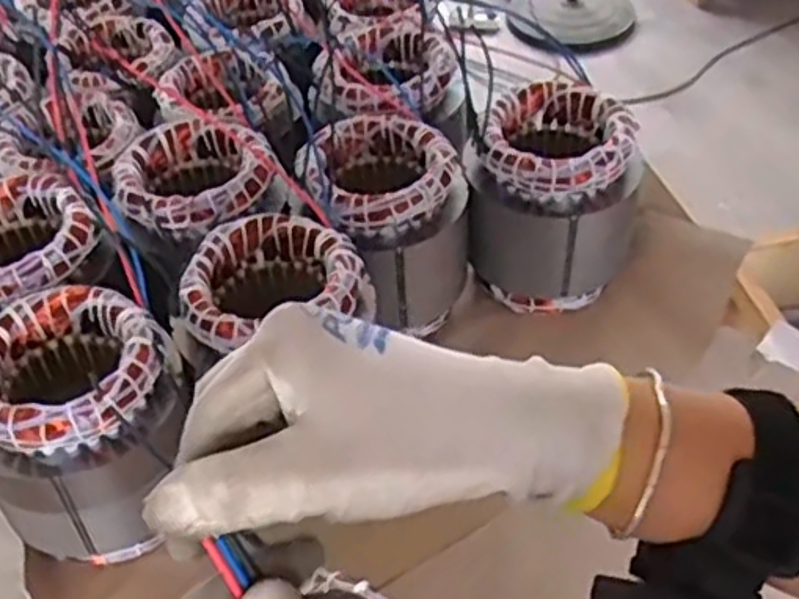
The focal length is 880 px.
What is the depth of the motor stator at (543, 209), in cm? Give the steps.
Endpoints: (553, 79), (553, 310)
Actual size ≈ 21.5 cm
Size in pixels = 310 − 79 = 231 px
Distance from the camera = focal length × actual size ÷ size in pixels = 880 × 21.5 ÷ 231 = 81.9 cm
